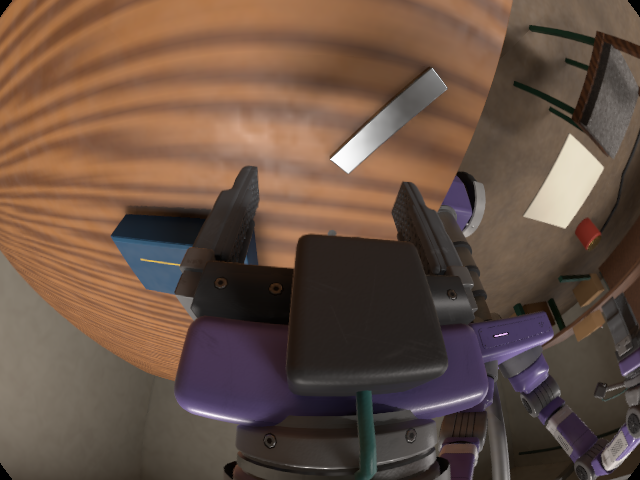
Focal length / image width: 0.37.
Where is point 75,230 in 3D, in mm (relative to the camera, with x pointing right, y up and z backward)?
(-514, 20, -301)

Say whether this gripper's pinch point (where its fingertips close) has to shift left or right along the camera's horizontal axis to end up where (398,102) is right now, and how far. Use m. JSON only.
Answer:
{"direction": "right", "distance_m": 0.066}

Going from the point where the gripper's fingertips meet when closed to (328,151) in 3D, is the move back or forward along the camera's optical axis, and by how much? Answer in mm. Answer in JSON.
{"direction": "forward", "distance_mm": 75}

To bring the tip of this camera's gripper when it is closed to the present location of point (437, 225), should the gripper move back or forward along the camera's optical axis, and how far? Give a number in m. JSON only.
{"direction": "back", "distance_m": 0.038}

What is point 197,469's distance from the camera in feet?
10.051

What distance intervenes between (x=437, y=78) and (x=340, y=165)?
0.133m

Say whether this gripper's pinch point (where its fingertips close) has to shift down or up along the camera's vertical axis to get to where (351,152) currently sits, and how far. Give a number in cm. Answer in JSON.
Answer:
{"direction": "up", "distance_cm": 5.3}

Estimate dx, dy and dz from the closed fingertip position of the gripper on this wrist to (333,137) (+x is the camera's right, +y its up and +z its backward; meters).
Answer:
(0.007, 0.068, -0.064)

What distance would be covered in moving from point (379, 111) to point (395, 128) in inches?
0.93

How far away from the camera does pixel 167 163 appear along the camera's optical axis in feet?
0.751

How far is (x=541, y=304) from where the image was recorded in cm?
258.2

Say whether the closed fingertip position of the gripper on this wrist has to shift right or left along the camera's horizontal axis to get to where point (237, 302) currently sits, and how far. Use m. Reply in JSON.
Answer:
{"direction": "left", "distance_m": 0.031}

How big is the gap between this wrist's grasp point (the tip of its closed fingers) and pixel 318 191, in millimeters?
114

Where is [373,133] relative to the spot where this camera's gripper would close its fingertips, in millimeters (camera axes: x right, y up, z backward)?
(45, 69, -52)

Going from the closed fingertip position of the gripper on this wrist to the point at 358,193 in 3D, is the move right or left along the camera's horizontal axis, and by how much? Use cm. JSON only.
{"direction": "right", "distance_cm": 3.9}

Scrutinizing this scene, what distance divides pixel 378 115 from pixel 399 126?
0.024m

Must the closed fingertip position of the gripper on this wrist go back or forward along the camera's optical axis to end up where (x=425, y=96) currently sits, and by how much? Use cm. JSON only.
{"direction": "forward", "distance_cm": 2.0}

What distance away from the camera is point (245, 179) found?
0.422ft

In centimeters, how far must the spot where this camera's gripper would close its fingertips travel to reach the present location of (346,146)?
8.8

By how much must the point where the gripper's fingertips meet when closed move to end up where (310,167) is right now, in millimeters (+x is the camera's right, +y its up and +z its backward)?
(-16, 44, -89)
